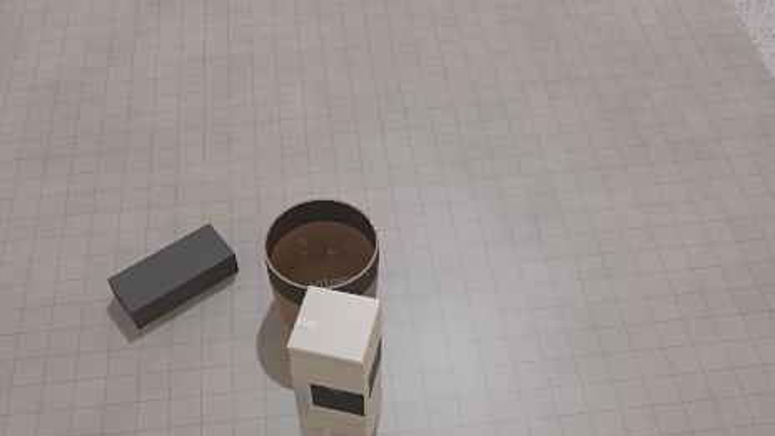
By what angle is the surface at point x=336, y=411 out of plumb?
0 degrees

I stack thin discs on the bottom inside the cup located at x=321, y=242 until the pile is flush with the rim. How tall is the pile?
1.9 inches

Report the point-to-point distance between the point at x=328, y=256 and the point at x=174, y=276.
3.6 inches

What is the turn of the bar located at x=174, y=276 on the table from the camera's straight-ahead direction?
52 degrees

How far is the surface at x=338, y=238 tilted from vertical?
3 degrees

